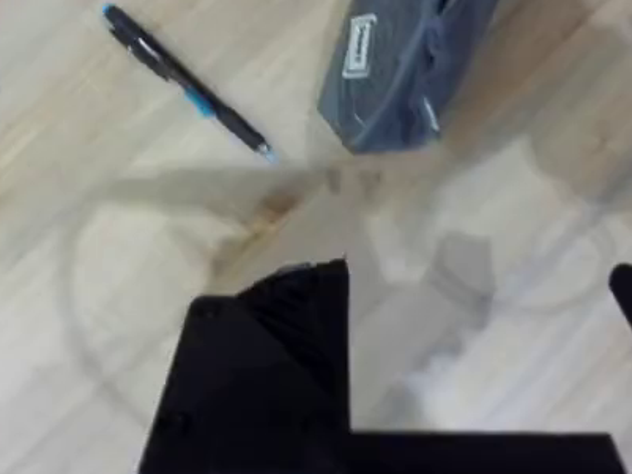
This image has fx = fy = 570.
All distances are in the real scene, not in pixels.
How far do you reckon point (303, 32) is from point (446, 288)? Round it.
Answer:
Straight line: 0.20 m.
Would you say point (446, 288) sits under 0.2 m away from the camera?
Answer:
No.
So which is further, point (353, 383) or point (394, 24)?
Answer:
It would be point (353, 383).
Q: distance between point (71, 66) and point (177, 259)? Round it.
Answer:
About 0.14 m apart.
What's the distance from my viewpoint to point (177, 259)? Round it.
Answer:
It's roughly 0.38 m from the lens.
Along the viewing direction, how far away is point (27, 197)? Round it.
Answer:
About 0.37 m.
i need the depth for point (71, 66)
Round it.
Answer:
The camera is 0.37 m from point (71, 66).
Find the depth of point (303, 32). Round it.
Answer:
It's roughly 0.39 m from the lens.
